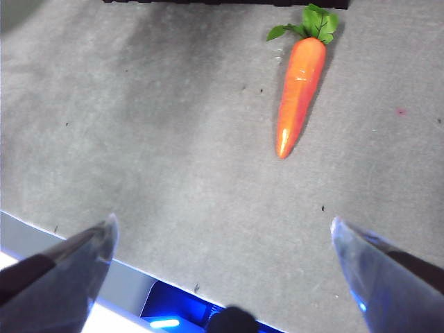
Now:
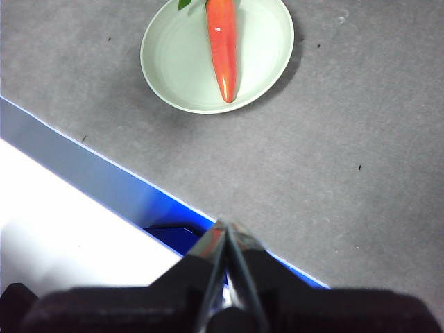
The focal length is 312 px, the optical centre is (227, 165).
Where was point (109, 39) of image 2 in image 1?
[67, 123]
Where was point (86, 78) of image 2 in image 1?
[51, 166]
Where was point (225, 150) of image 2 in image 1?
[190, 214]
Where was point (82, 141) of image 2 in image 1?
[55, 231]
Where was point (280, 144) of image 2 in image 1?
[242, 198]
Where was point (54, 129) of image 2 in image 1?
[28, 223]
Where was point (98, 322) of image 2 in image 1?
on the gripper
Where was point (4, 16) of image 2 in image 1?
out of view
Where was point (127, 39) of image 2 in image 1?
[83, 120]
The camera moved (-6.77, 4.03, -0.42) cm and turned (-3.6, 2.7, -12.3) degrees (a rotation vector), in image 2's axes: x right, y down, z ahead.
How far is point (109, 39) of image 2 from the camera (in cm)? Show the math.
Same point in image 1: (67, 123)
Lens distortion: small
Corrected for the turn = (67, 123) rotated by (3.6, -2.7, 12.3) degrees = (61, 65)
Disparity in x = 61 - 109 = -48 px
Pixels from centre = 61 - 227 = -166 px
Depth = (focal length × move right - pixels from centre × move ahead) / disparity = (312 × (-6.77) - (-166) × (-0.42)) / (-48) = (-2112.24 - 69.72) / (-48) = -2181.96 / (-48) = 45.5 cm
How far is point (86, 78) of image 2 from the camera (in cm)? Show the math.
Same point in image 1: (51, 166)
Lens distortion: small
Corrected for the turn = (51, 166) rotated by (3.6, -2.7, 12.3) degrees = (36, 106)
Disparity in x = 36 - 86 = -50 px
Pixels from centre = 36 - 227 = -191 px
Depth = (focal length × move right - pixels from centre × move ahead) / disparity = (312 × (-6.77) - (-191) × (-0.42)) / (-50) = (-2112.24 - 80.22) / (-50) = -2192.46 / (-50) = 43.8 cm
